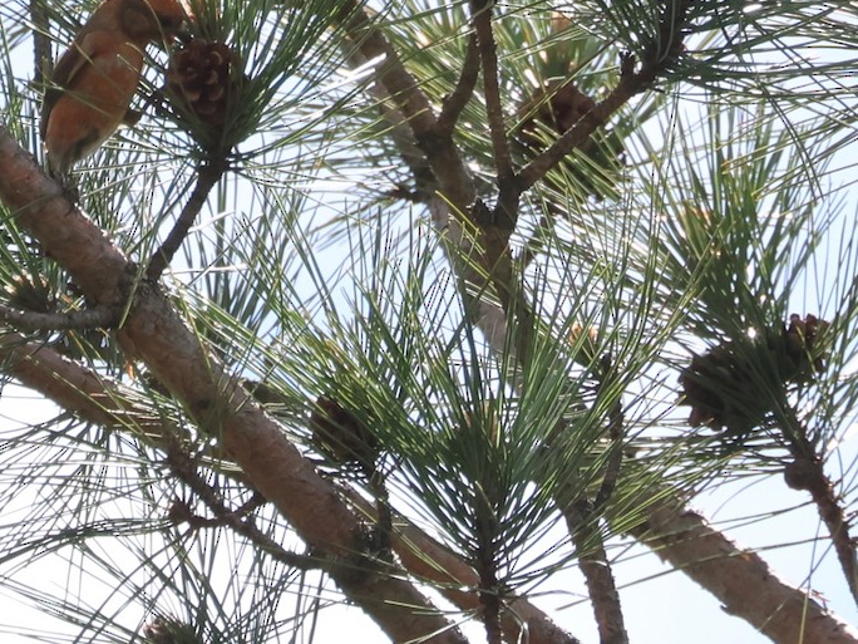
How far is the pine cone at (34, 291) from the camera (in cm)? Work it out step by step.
Edges: (9, 298), (55, 298)
True span ≈ 2.9 cm
Span in pixels = 55 - 9 = 46 px
Focal length ≈ 23630 px
Depth = focal length · true span / span in pixels = 23630 · 2.9 / 46 = 1489.7 cm
